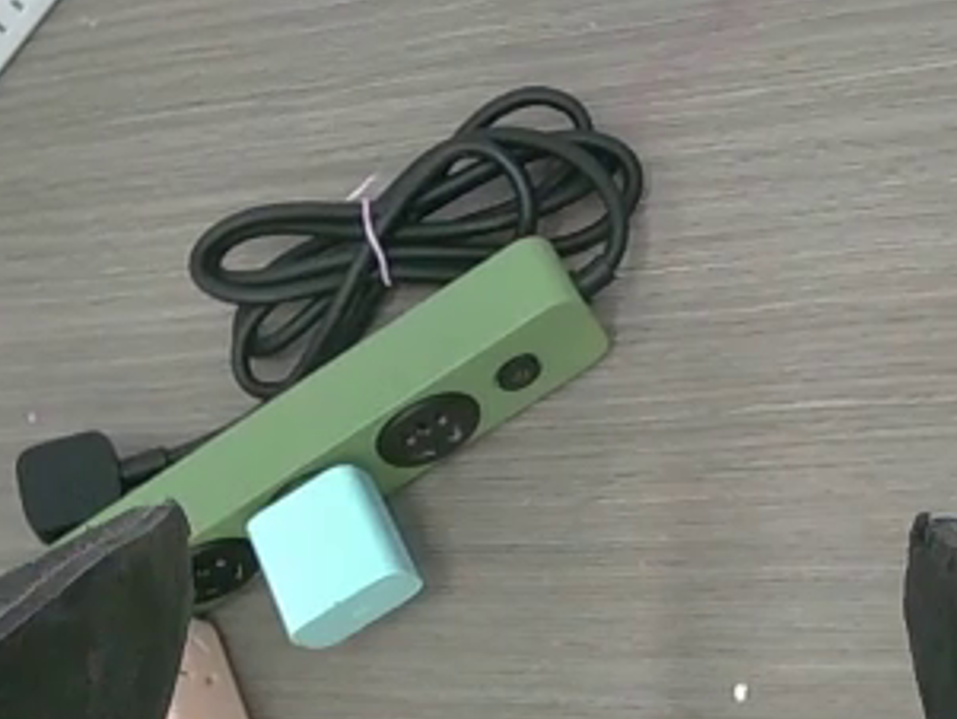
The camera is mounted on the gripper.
Looking at the light-blue plug, how wide is it?
4.2 cm or so.
How much distance lies between the green power strip at pixel (510, 332) and the light-blue plug at pixel (325, 539), point to point?
I'd say 8.6 cm.
